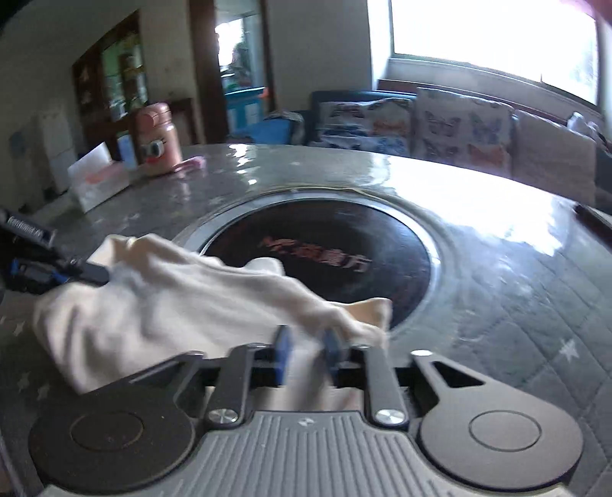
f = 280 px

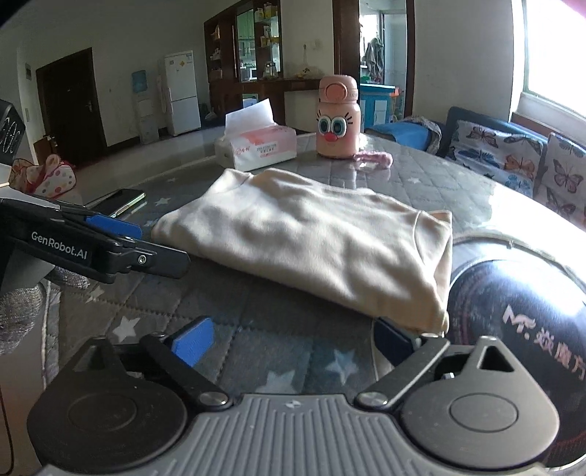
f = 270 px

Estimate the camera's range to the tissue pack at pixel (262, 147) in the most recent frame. 0.409 metres
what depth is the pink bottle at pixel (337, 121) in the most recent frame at 0.410 metres
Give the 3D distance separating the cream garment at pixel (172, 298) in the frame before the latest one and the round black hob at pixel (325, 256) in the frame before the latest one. 0.137 metres
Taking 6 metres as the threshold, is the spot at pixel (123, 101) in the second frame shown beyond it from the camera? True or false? False
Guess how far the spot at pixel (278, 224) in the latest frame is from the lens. 0.236 metres
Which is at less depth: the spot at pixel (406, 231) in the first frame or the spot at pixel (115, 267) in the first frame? The spot at pixel (115, 267) in the first frame
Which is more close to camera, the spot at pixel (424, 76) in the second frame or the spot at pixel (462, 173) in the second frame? The spot at pixel (462, 173) in the second frame
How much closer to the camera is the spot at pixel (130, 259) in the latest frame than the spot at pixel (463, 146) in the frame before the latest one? 1.179 metres
